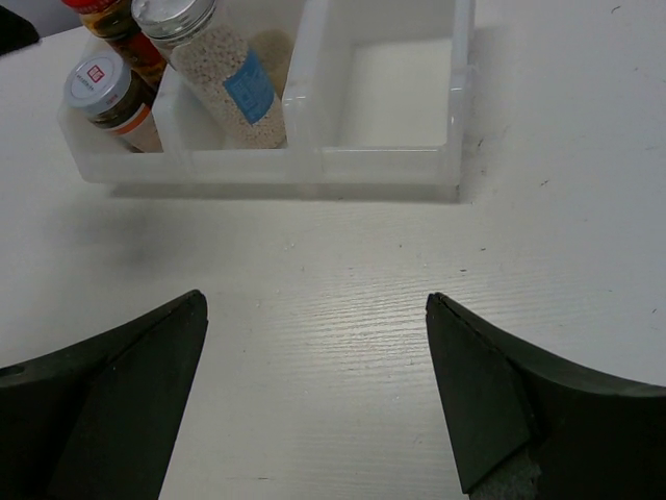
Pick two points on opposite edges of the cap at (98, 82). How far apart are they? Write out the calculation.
Actual span ~ 5.7 cm
Edges: (74, 107), (121, 59)
Span in the image = sqrt((121 - 74)**2 + (107 - 59)**2) = 67 px
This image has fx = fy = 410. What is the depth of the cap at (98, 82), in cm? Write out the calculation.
Depth = focal length * actual span / span in the image = 410 * 5.7 / 67 = 34.9 cm
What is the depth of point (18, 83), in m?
0.549
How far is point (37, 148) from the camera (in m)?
0.490
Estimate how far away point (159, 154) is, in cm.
36.6
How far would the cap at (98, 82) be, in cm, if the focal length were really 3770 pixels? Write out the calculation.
Depth = focal length * actual span / span in the image = 3770 * 5.7 / 67 = 320.7 cm
